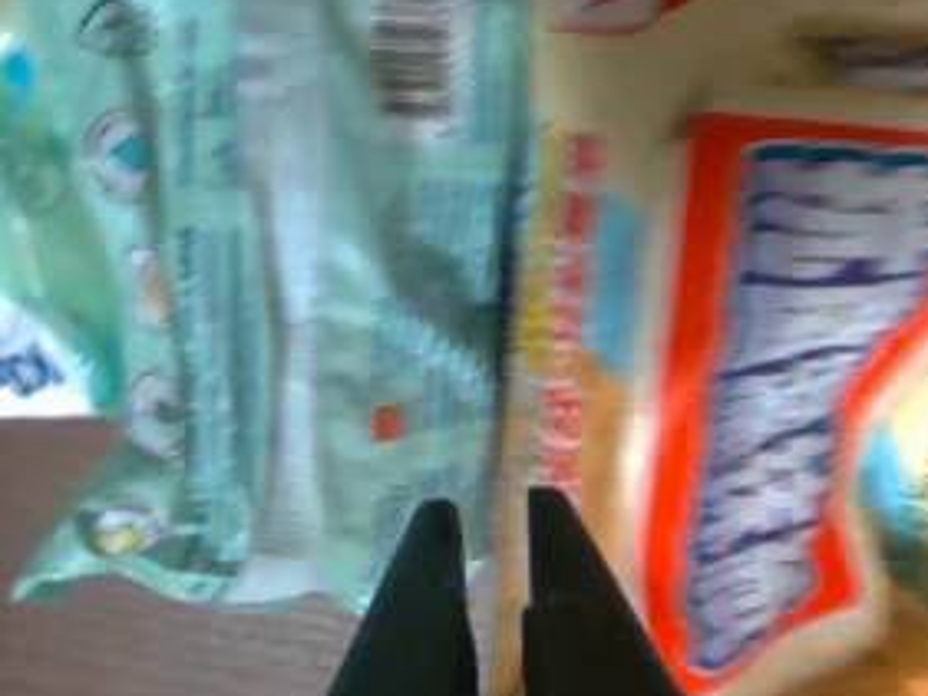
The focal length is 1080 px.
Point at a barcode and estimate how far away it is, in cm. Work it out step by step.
Pixel: (421, 1)
Edges: (370, 48), (463, 53)
Span in the image = sqrt((463 - 370)**2 + (53 - 48)**2) = 93 px
True span ~ 1.4 cm
Depth = focal length * true span / span in the image = 1080 * 1.4 / 93 = 16.3 cm
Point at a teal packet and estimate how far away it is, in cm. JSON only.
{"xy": [272, 28], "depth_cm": 14.5}
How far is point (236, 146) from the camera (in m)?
0.14
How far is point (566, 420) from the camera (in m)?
0.15
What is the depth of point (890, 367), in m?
0.14
